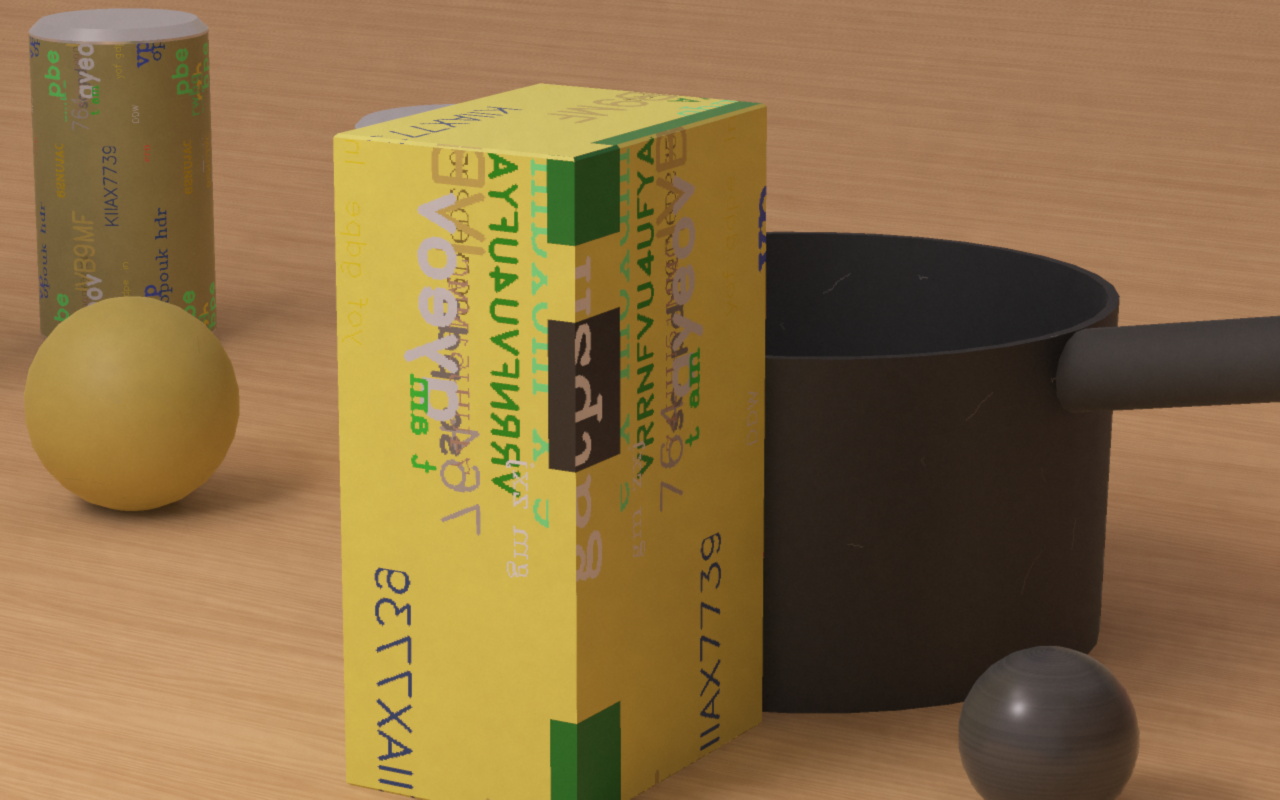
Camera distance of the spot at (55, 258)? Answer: 133.9cm.
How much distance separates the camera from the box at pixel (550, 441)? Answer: 83.6cm.
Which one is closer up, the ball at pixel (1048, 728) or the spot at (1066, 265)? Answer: The ball at pixel (1048, 728).
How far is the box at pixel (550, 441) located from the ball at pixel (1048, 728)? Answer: 13.3cm.
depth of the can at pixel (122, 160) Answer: 132.2cm.
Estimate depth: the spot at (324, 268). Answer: 150.2cm.
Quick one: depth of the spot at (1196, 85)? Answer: 199.0cm.
